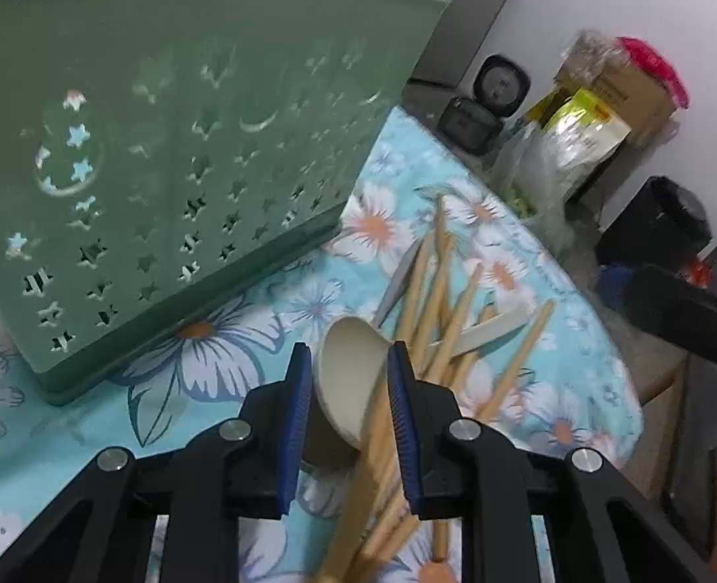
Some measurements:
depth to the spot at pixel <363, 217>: 23.8 cm
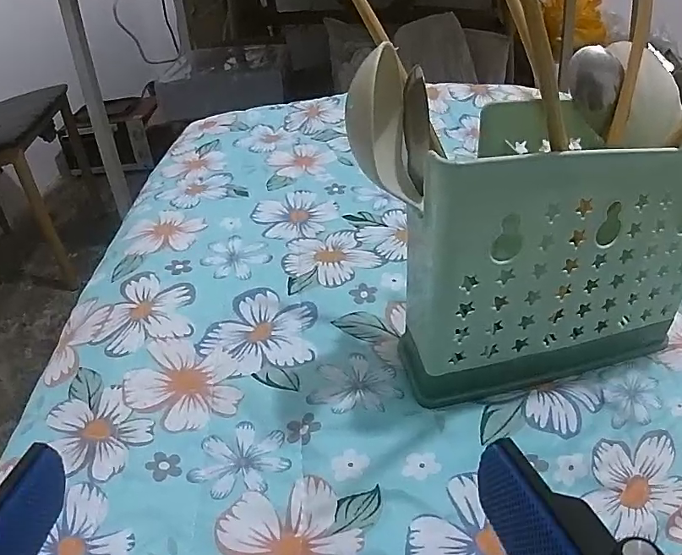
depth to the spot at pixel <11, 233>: 136.2 cm
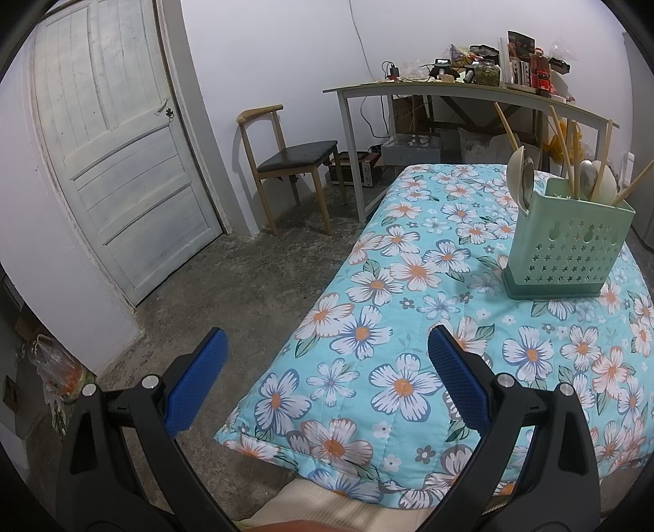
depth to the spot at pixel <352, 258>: 37.6 cm
